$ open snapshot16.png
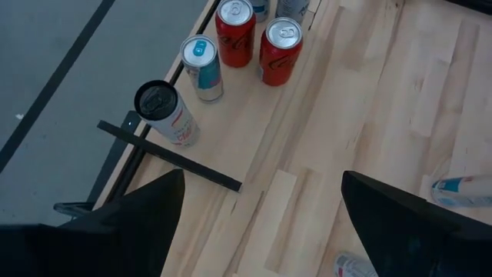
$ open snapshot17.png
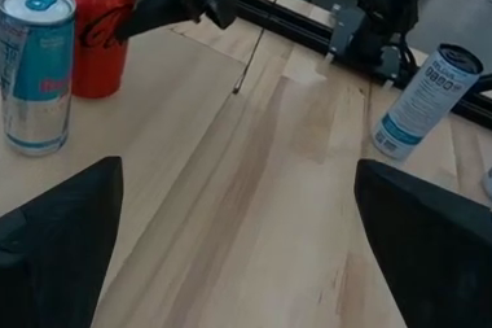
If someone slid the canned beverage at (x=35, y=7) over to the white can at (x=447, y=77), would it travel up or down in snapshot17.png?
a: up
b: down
b
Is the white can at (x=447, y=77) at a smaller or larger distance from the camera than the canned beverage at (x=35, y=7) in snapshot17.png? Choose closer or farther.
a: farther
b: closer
a
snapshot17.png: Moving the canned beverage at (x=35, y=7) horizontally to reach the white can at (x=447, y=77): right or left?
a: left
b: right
b
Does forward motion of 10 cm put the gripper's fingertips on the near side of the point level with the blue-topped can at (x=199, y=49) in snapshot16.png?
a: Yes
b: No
a
